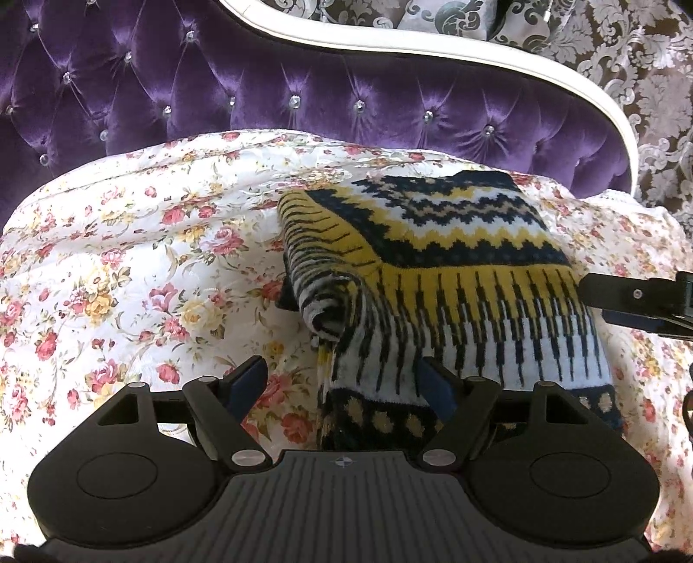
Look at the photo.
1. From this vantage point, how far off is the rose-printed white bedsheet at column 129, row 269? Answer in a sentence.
That's 20.3 centimetres.
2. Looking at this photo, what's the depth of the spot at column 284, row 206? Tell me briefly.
22.0 centimetres or so.
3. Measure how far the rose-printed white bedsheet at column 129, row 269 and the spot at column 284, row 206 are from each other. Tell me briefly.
About 12.6 centimetres.
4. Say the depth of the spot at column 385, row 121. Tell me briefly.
Looks like 40.1 centimetres.
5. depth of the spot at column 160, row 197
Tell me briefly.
Approximately 27.2 centimetres.
